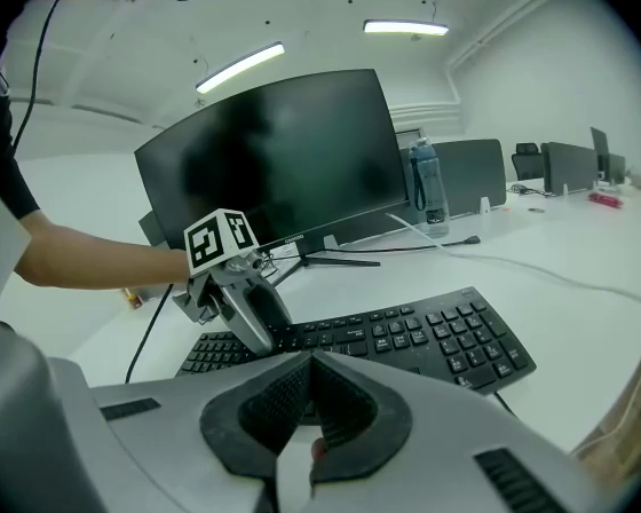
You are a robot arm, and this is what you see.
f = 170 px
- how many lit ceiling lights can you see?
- Two lit lights.
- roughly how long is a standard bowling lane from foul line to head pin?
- It's 60 feet, or about 18.3 m.
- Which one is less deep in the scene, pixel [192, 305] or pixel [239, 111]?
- pixel [192, 305]
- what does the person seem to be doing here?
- They seem to be working a hand-held gripper over a desk, near the keyboard.
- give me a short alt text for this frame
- Gripper view of an office desk with a keyboard and monitor
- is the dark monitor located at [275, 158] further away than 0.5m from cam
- no
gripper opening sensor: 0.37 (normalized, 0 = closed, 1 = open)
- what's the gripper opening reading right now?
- The gripper opening reads 0.37 on the normalized scale.
